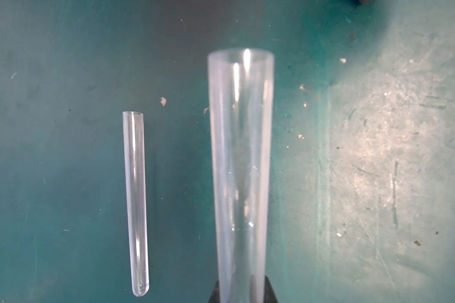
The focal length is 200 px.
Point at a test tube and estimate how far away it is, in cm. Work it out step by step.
Position in the image: (133, 120)
Edge pixels: (132, 112), (139, 296)
Size in pixels = sqrt((139 - 132)**2 + (296 - 112)**2) = 184 px
True size ~ 15.5 cm
Distance from the camera = focal length * true size / size in pixels = 200 * 15.5 / 184 = 16.8 cm
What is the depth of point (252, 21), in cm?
14.7
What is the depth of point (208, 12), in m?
0.15
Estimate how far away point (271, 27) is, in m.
0.14
